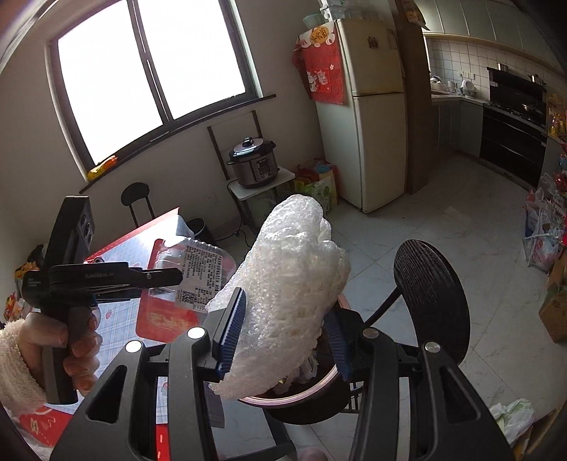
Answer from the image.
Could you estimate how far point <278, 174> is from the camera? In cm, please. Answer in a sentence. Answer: Point <278, 174> lies at roughly 139.2 centimeters from the camera.
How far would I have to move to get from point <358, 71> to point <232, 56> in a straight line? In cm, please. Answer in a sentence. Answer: As the crow flies, point <358, 71> to point <232, 56> is 97.4 centimeters.
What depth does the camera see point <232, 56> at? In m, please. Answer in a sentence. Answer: Along the camera's viewing axis, point <232, 56> is 1.214 meters out.
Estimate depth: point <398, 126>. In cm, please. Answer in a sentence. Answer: The camera sees point <398, 126> at a depth of 122.1 centimeters.
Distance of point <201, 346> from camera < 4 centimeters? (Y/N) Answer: N
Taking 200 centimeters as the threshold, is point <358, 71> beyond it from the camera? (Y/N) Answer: N
